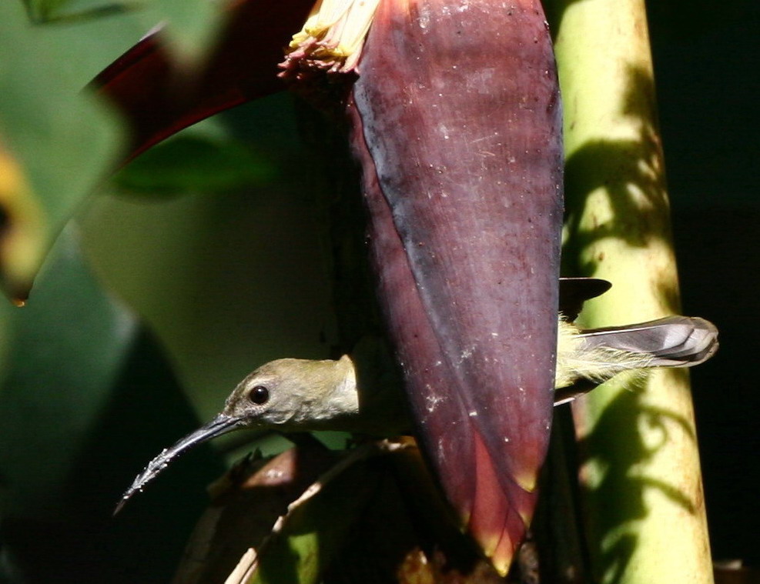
How far away does the bird sit from the point where this was shot?
30.3 centimeters
How far away does point (740, 359) sit from the point where this was shot?
38.5 centimeters
How far away does point (605, 360) sit from the point where this was shot?
27.5 centimeters
How far away does point (457, 36) sit from the point where this was shot?
23.8 centimeters
How far away does point (31, 198) sit from the point where this was shot?
17.8 centimeters
Estimate the distance that separates the bird at (382, 389) and point (605, 360).
5.1 centimeters
How far would I have to move to get from point (457, 36) to point (31, 198) in a straight line?
8.6 centimeters
